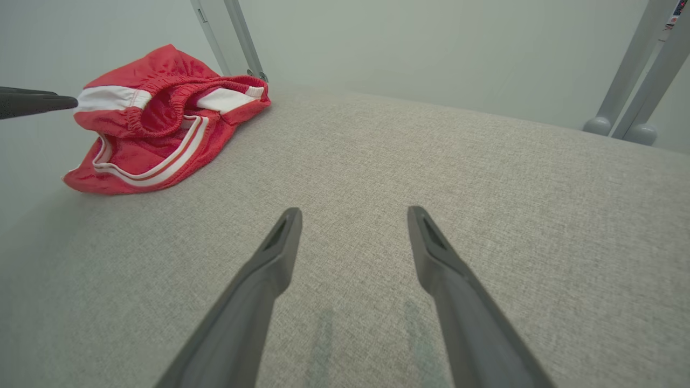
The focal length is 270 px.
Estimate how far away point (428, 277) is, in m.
0.08
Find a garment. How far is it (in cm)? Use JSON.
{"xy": [156, 124], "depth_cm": 29.4}
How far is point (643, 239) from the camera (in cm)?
15.6
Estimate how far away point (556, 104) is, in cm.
50.4
